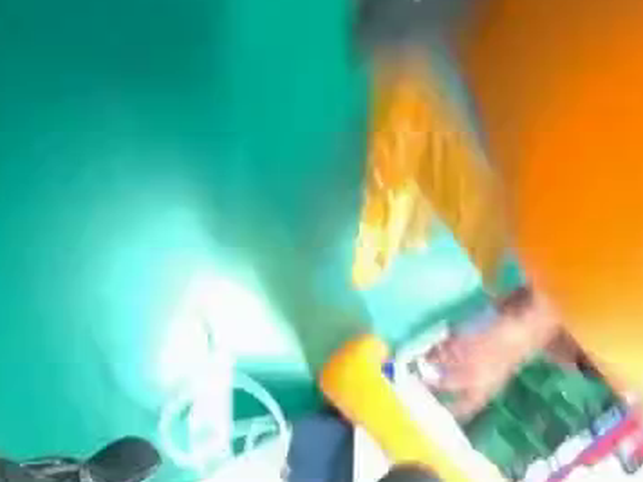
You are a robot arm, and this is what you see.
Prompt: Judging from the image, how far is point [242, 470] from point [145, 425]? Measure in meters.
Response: Approximately 0.225 m.

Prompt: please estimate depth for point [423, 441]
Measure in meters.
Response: Roughly 0.697 m.

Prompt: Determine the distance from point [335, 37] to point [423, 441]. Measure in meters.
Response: Best guess: 0.396 m.

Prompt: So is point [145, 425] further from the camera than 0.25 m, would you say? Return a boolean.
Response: True

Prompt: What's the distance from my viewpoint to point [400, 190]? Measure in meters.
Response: I'd say 0.579 m.

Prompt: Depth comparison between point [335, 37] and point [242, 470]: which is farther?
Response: Point [242, 470].

